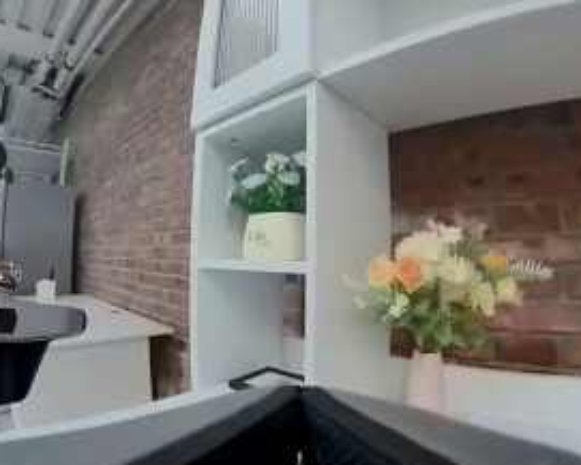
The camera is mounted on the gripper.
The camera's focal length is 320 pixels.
distance from camera to the spot at (63, 324): 22.5 cm
3D distance between the spot at (88, 213) and the spot at (114, 395): 150.9 cm
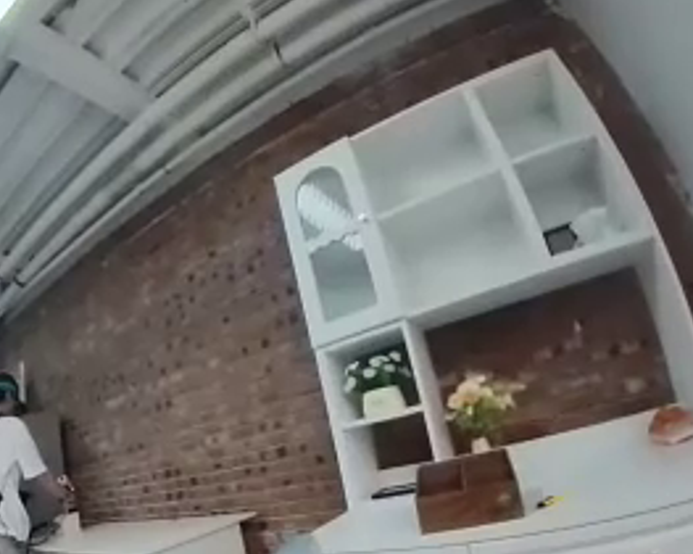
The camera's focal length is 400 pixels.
distance from camera to the spot at (612, 404): 110.6 cm
3D distance between the spot at (612, 404) and the spot at (69, 423): 290.9 cm
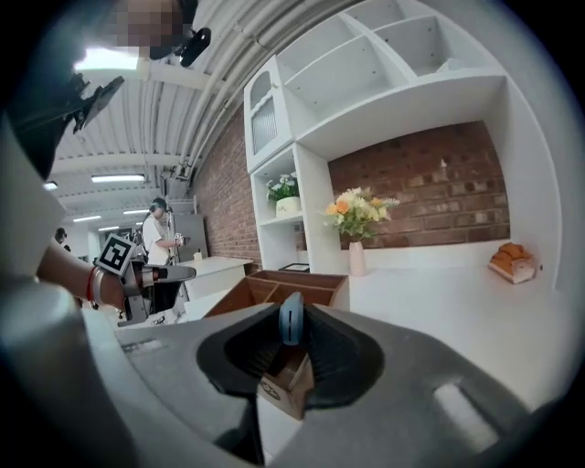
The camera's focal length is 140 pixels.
distance from camera to the spot at (402, 132): 35.8 cm
3D distance between the spot at (306, 292) and the spot at (171, 200): 336.3 cm
